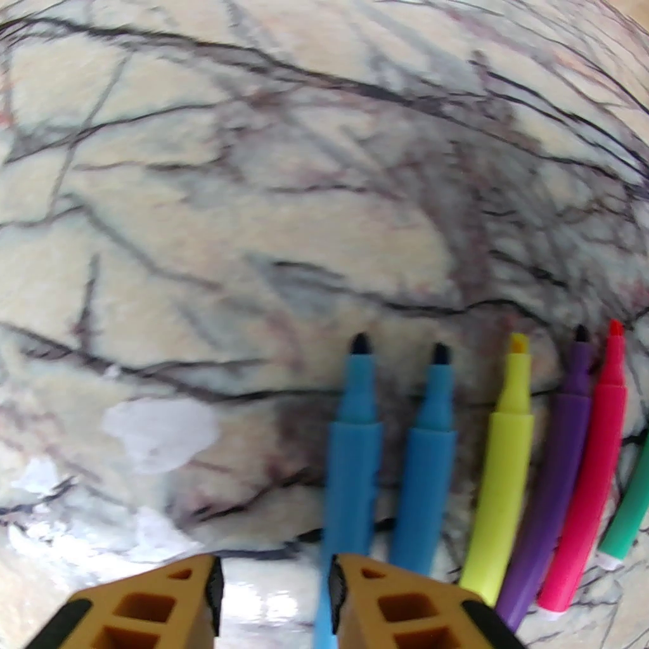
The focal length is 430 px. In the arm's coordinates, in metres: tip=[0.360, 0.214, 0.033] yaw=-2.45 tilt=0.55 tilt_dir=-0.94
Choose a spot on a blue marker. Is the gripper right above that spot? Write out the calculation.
Blue marker: pixel (354, 447)
Spot straight below the gripper: (282, 496)
Gap right in the image ≈ 0.020 m
Gap up in the image ≈ 0.017 m
Image right, in the arm's axes = (cos(yaw), sin(yaw)) = (cos(-2.45), sin(-2.45)) = (-0.770, -0.638)
Image up, in the arm's axes = (-sin(yaw), cos(yaw)) = (0.638, -0.770)
Move = gap right × image right + gap up × image up = 0.020 × (-0.770, -0.638) + 0.017 × (0.638, -0.770) = (-0.005, -0.026) m
Target = tip + move = (0.360, 0.214) + (-0.005, -0.026) = (0.355, 0.188) m
Length of the move = √((-0.005)² + (-0.026)²) = 0.026 m
Lined up (within 0.02 m)? 0.026 ≥ 0.02, so no
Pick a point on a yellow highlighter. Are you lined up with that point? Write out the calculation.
Yellow highlighter: pixel (504, 471)
Spot straight below the gripper: (282, 496)
Gap right in the image ≈ 0.068 m
Gap up in the image ≈ 0.006 m
Image right, in the arm's axes = (cos(yaw), sin(yaw)) = (cos(-2.45), sin(-2.45)) = (-0.770, -0.638)
Image up, in the arm's axes = (-sin(yaw), cos(yaw)) = (0.638, -0.770)
Move = gap right × image right + gap up × image up = 0.068 × (-0.770, -0.638) + 0.006 × (0.638, -0.770) = (-0.049, -0.048) m
Target = tip + move = (0.360, 0.214) + (-0.049, -0.048) = (0.311, 0.166) m
Length of the move = √((-0.049)² + (-0.048)²) = 0.069 m
Lined up (within 0.02 m)? 0.069 ≥ 0.02, so no
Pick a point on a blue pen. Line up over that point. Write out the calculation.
Blue pen: pixel (430, 442)
Spot straight below the gripper: (282, 496)
Gap right in the image ≈ 0.042 m
Gap up in the image ≈ 0.017 m
Image right, in the arm's axes = (cos(yaw), sin(yaw)) = (cos(-2.45), sin(-2.45)) = (-0.770, -0.638)
Image up, in the arm's axes = (-sin(yaw), cos(yaw)) = (0.638, -0.770)
Move = gap right × image right + gap up × image up = 0.042 × (-0.770, -0.638) + 0.017 × (0.638, -0.770) = (-0.021, -0.040) m
Target = tip + move = (0.360, 0.214) + (-0.021, -0.040) = (0.339, 0.174) m
Length of the move = √((-0.021)² + (-0.040)²) = 0.045 m
Lined up before moving (within 0.02 m)? 0.045 ≥ 0.02, so no
